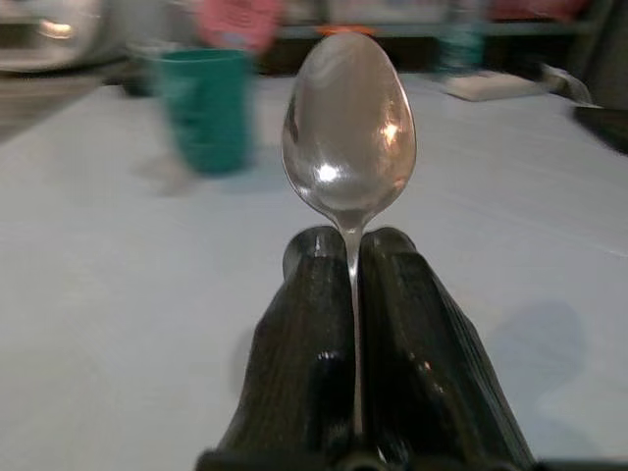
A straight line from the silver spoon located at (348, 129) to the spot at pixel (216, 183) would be 25 centimeters long.
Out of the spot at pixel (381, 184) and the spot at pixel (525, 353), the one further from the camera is the spot at pixel (525, 353).
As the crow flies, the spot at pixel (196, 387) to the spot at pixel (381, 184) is 12 centimeters.
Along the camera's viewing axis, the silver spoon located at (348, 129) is 12 centimeters out.
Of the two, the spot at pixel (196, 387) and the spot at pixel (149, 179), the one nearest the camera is the spot at pixel (196, 387).
